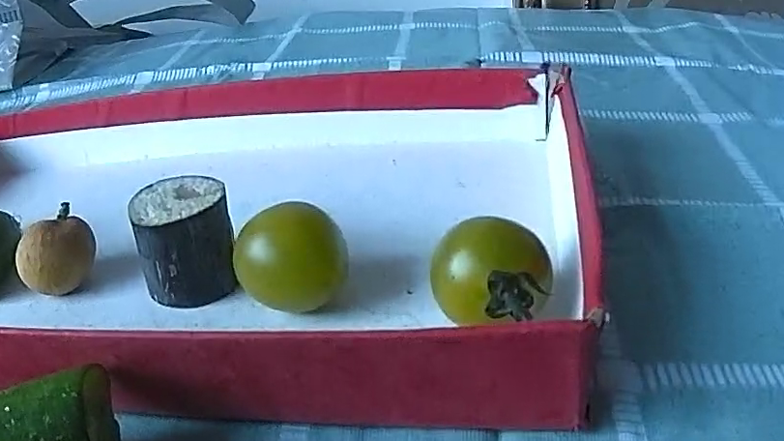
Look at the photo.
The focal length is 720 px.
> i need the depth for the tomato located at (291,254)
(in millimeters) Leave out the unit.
213
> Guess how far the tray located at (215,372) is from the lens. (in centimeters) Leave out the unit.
17.6
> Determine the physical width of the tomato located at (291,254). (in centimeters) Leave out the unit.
3.6
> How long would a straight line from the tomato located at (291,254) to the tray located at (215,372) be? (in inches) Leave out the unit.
2.0
